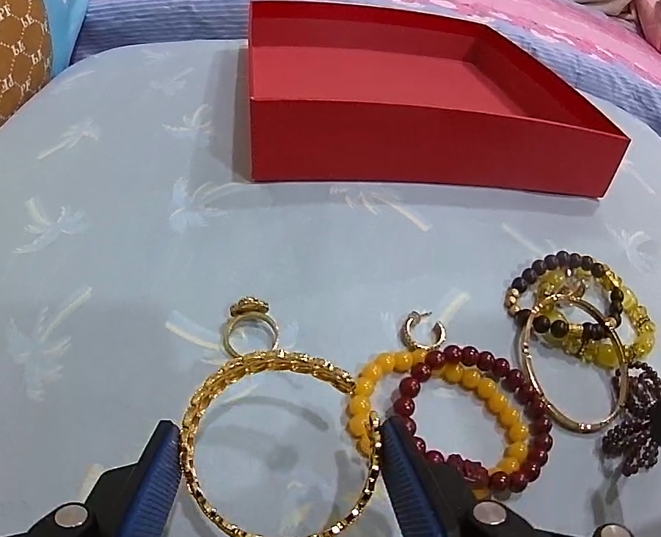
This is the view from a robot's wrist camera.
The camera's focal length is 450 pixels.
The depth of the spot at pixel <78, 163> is twenty-four centimetres.
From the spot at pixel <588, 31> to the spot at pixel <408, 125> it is seventy-seven centimetres.
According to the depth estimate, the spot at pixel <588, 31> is sixty-nine centimetres from the camera.
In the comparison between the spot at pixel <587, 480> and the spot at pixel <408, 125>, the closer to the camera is the spot at pixel <587, 480>.
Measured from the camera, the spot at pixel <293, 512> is twelve centimetres away.
